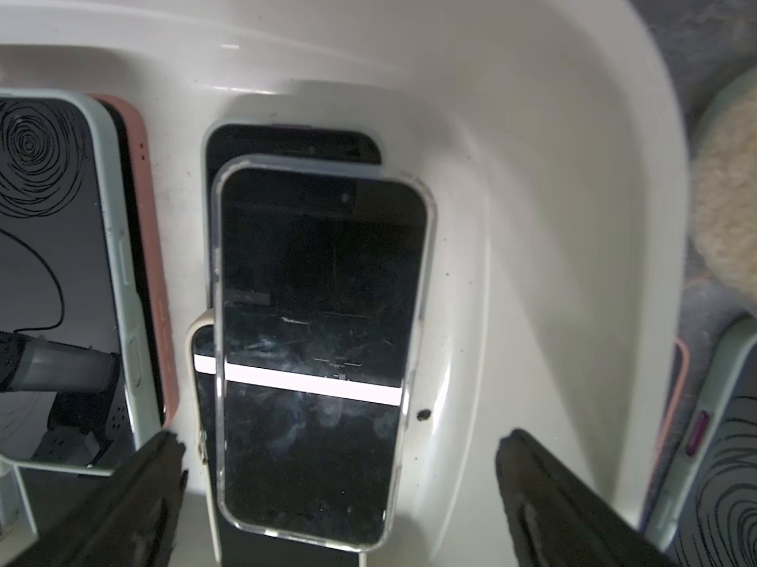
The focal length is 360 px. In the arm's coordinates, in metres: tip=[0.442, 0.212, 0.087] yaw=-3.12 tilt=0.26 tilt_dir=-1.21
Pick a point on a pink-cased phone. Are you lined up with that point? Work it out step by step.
Pink-cased phone: at (127, 112)
Going straight down, the gripper lands at: (354, 369)
Error right in the image ≈ -0.093 m
Error up in the image ≈ 0.087 m
Image right, in the arm's axes = (cos(yaw), sin(yaw)) = (cos(-3.12), sin(-3.12)) = (-1.000, -0.022)
Image up, in the arm's axes = (-sin(yaw), cos(yaw)) = (0.022, -1.000)
Move = error right × image right + error up × image up = -0.093 × (-1.000, -0.022) + 0.087 × (0.022, -1.000) = (0.095, -0.085) m
New position = tip + move = (0.442, 0.212) + (0.095, -0.085) = (0.537, 0.127) m
Distance to move = √(0.095² + (-0.085)²) = 0.127 m
Lined up (within 0.02 m)? 0.127 ≥ 0.02, so no
